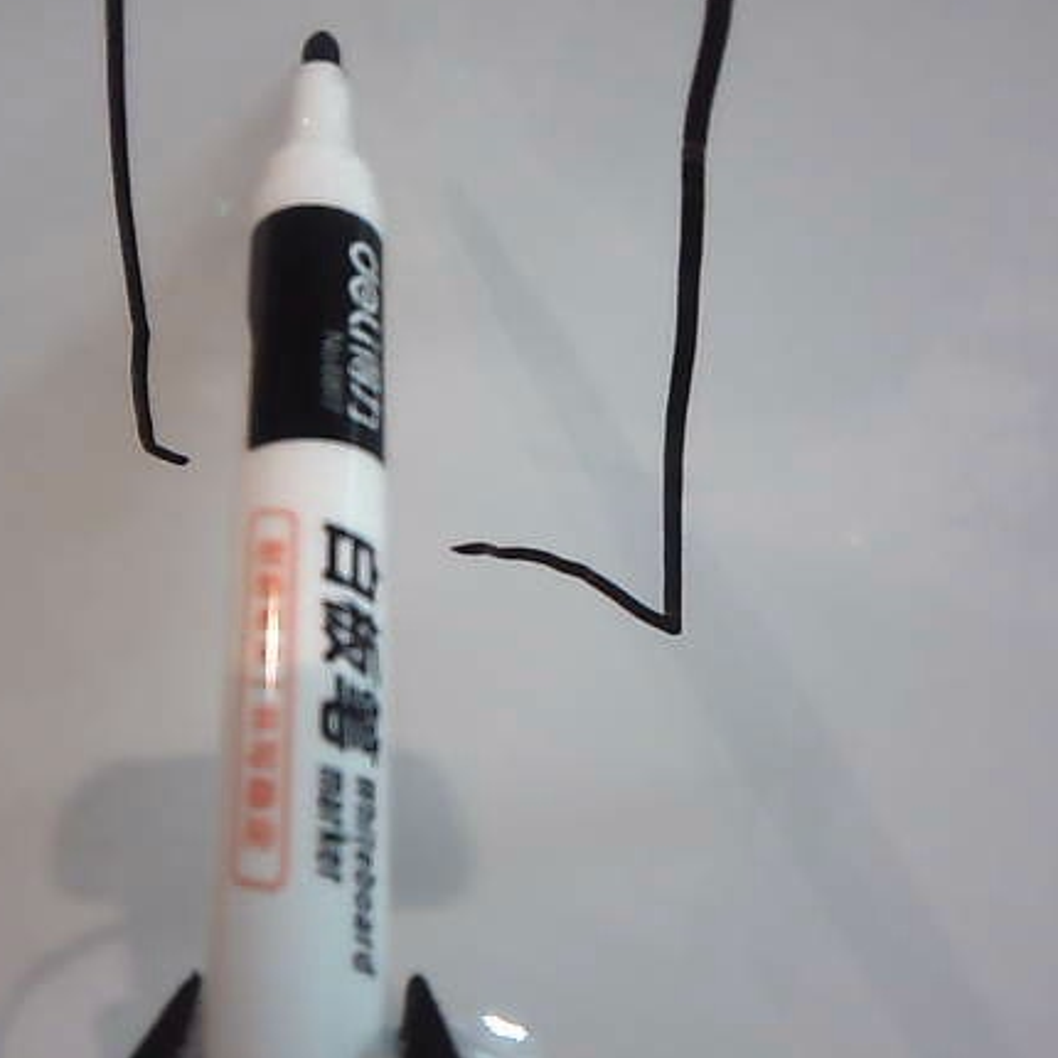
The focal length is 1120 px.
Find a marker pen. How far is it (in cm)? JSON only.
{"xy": [296, 953], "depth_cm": 8.4}
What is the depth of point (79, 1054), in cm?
33.4
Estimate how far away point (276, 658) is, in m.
0.093
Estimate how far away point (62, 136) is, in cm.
41.5
